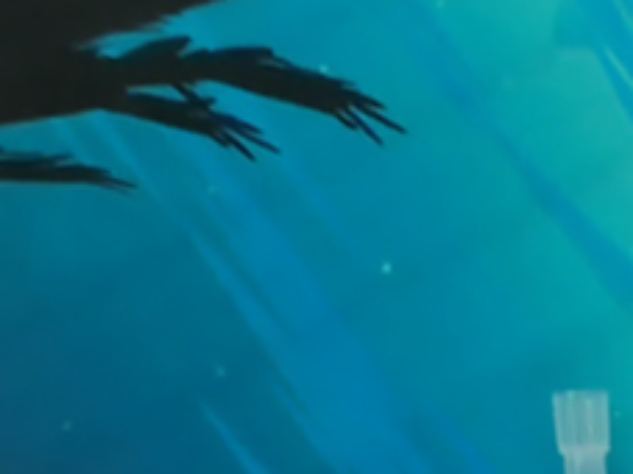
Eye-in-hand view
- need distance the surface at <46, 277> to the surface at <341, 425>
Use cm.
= 9.3
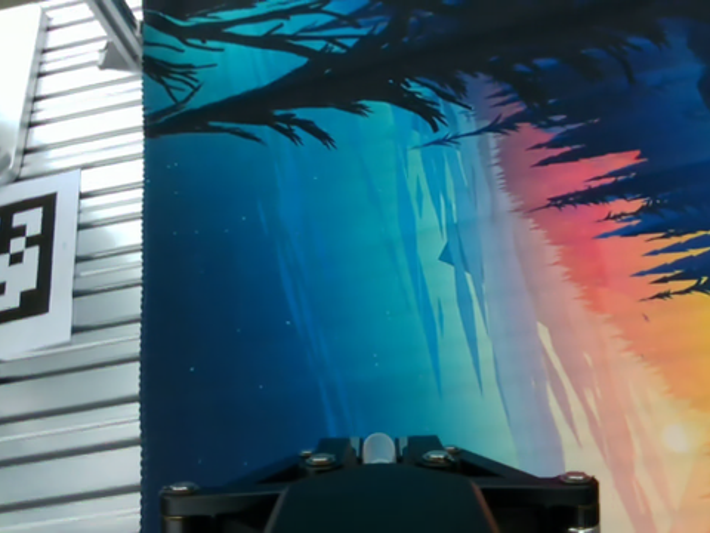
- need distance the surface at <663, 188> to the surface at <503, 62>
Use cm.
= 22.3
